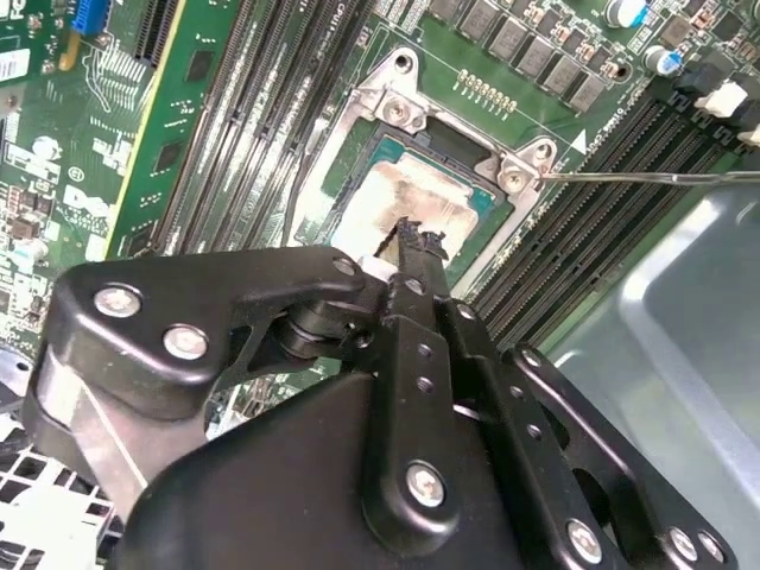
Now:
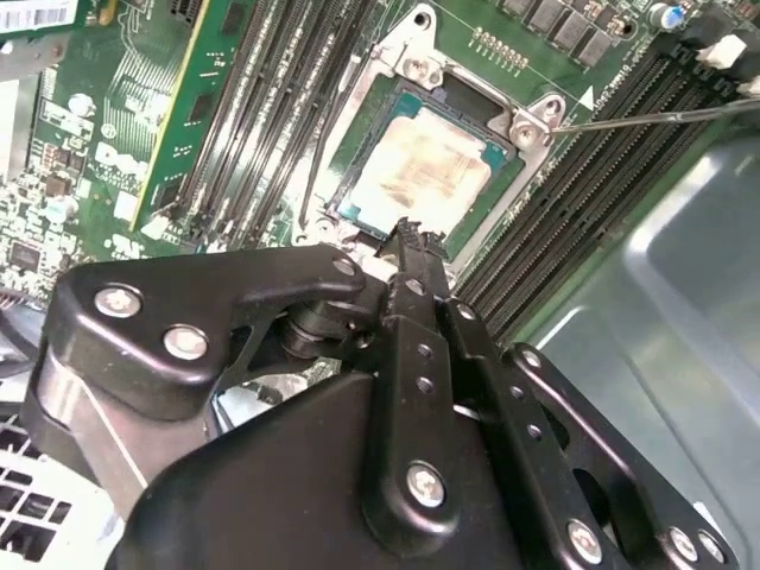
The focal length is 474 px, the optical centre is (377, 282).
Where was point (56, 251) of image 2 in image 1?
[26, 293]
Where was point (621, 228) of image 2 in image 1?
[616, 272]
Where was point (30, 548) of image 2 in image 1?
out of view
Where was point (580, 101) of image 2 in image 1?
[572, 145]
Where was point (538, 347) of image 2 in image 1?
hidden
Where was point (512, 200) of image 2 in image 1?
[501, 244]
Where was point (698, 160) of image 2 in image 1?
[698, 203]
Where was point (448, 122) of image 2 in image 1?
[432, 168]
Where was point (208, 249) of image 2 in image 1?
hidden
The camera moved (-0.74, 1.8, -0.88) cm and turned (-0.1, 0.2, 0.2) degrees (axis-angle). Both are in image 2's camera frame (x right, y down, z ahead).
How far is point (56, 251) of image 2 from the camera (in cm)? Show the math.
Same point in image 1: (26, 293)
Lens distortion: small
Corrected for the turn = (26, 293) rotated by (0.1, -0.2, -0.2) degrees = (23, 293)
Disparity in y = 293 - 251 = 42 px
Pixels from centre = 293 - 282 = 11 px
Depth = (focal length * move down - pixels from centre * move ahead) / disparity = (474 * 1.8 - 11 * (-0.88)) / 42 = (853.2 - (-9.68)) / 42 = 862.88 / 42 = 20.5 cm
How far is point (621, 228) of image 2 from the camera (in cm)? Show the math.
Same point in image 1: (616, 272)
Lens distortion: small
Corrected for the turn = (616, 272) rotated by (0.1, -0.2, -0.2) degrees = (614, 270)
Disparity in y = 270 - 228 = 42 px
Pixels from centre = 270 - 282 = -12 px
Depth = (focal length * move down - pixels from centre * move ahead) / disparity = (474 * 1.8 - (-12) * (-0.88)) / 42 = (853.2 - 10.56) / 42 = 842.64 / 42 = 20.1 cm
